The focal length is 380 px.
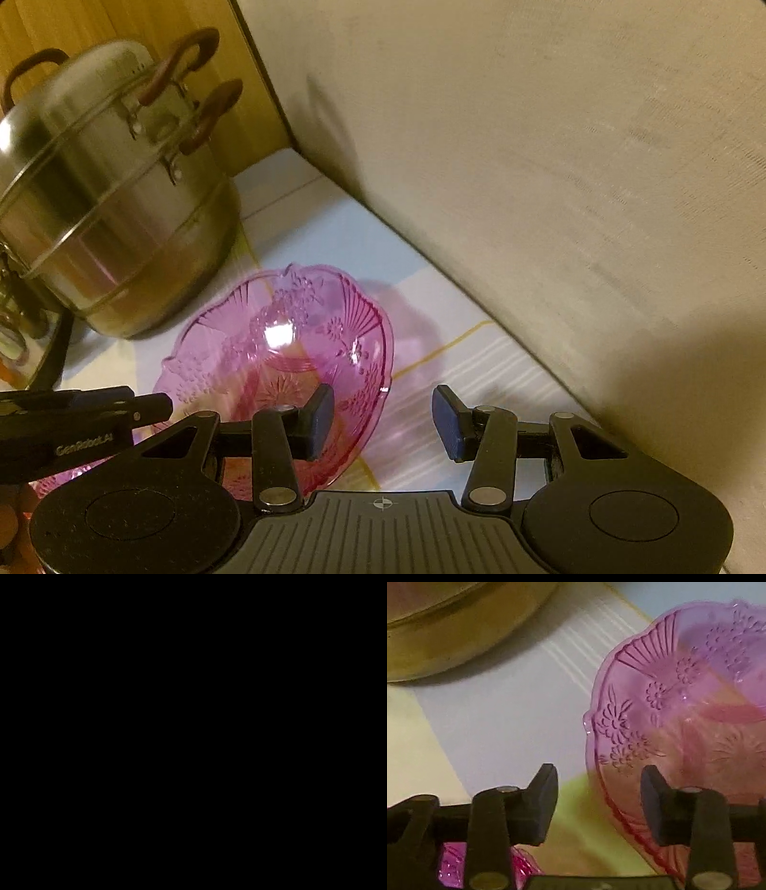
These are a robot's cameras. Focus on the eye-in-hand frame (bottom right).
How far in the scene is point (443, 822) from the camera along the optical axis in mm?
94

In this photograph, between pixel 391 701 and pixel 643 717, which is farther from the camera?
pixel 391 701

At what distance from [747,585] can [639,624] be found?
10.6cm

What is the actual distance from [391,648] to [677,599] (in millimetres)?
213

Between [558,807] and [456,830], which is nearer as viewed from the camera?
[456,830]

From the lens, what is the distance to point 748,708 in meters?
0.229

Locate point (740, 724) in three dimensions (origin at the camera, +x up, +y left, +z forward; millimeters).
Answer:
(5, -103, 224)

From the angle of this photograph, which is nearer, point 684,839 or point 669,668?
point 684,839

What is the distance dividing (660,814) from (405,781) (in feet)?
0.601

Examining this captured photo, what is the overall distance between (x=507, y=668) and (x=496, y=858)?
0.203 meters

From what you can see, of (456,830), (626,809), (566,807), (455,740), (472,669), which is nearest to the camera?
(456,830)

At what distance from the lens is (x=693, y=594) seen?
0.912 ft

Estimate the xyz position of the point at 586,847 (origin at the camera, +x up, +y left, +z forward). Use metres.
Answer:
(-0.061, -0.005, 0.202)

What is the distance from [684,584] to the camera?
0.284m

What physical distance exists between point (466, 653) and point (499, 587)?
5.0 centimetres

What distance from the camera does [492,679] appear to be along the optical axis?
10.14 inches

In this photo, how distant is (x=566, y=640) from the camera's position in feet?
0.877

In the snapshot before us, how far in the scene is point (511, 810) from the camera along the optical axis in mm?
101

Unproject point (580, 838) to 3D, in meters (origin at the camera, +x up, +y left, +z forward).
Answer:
(-0.056, -0.002, 0.205)

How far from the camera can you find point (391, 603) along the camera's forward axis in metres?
0.185

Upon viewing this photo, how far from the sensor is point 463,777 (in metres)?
0.227

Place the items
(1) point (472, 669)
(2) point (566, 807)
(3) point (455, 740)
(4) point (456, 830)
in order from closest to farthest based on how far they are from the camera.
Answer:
(4) point (456, 830)
(2) point (566, 807)
(3) point (455, 740)
(1) point (472, 669)
